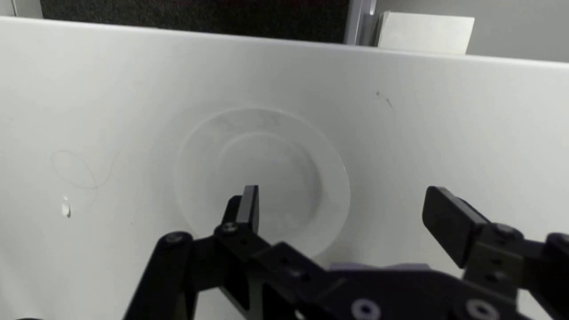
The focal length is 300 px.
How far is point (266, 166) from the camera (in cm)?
32.2
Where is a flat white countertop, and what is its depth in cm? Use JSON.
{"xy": [422, 116], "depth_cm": 27.8}
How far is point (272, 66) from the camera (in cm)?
28.7
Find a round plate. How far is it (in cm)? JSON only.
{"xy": [271, 173], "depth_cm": 32.3}
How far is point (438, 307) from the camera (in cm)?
7.3
